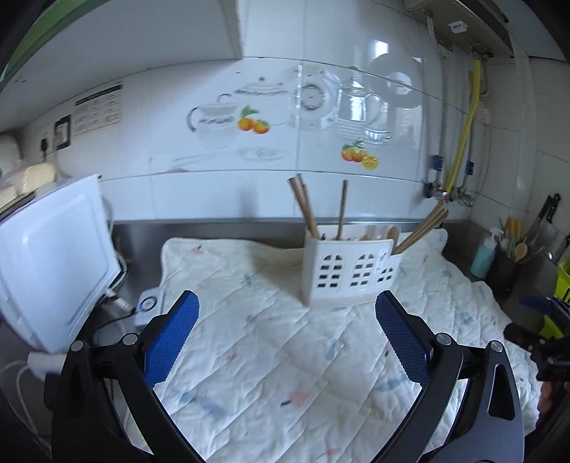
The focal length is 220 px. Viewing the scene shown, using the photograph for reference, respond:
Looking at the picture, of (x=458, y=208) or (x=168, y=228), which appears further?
(x=458, y=208)

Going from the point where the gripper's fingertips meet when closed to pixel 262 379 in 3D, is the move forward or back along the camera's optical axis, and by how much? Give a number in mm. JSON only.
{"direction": "forward", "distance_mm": 123}

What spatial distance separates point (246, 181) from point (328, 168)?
7.24 inches

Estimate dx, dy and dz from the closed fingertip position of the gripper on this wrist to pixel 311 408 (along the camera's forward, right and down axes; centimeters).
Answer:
(8.2, 3.2, 19.5)

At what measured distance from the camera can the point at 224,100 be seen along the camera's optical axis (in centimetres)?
38.2

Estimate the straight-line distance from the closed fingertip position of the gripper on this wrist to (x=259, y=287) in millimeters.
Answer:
331

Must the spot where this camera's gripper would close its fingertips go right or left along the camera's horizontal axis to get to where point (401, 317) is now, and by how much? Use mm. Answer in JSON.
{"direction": "right", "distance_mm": 51}

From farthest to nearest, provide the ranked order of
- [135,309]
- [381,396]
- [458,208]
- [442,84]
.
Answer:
[458,208], [442,84], [135,309], [381,396]

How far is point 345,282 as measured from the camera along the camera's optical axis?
380mm

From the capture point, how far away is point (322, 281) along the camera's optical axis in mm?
376

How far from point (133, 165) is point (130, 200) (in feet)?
0.288

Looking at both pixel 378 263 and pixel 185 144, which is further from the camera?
pixel 185 144

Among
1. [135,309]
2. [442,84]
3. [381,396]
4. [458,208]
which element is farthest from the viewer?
[458,208]

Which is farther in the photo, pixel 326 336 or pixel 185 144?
pixel 185 144

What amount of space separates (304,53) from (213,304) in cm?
55.0

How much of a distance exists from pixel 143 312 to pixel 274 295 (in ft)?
0.856

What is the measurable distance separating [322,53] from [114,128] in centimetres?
50.3

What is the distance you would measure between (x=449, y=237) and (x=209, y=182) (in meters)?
0.734

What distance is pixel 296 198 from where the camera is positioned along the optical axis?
366 millimetres

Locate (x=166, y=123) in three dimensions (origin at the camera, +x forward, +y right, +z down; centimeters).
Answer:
(37.8, -25.7, -22.9)

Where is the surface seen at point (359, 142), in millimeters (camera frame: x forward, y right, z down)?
(458, 168, -201)

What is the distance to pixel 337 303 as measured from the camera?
0.399m

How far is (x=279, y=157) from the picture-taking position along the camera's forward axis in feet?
1.478

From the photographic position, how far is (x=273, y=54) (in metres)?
0.350

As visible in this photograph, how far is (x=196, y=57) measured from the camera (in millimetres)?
307

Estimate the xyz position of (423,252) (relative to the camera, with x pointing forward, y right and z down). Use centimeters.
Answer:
(56.9, 41.2, 6.7)

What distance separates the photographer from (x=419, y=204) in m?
0.548
